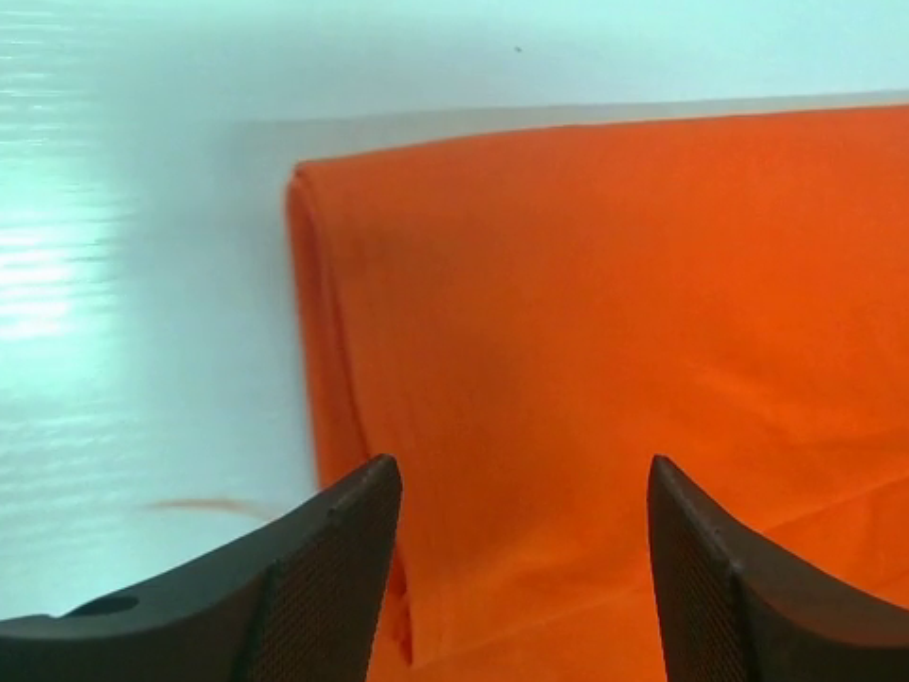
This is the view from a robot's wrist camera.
<question>Find the left/right offset of the orange cloth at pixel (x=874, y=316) relative to the tips of the gripper. Report lengths in millimeters. No need to be exact. Format: JSON Positive means left.</question>
<answer>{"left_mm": -135}</answer>
<question>If we only count the gripper's forward direction, how far is the orange cloth from the fingertips? Report lengths in millimeters. No need to be exact. Format: JSON</question>
<answer>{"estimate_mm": 128}</answer>
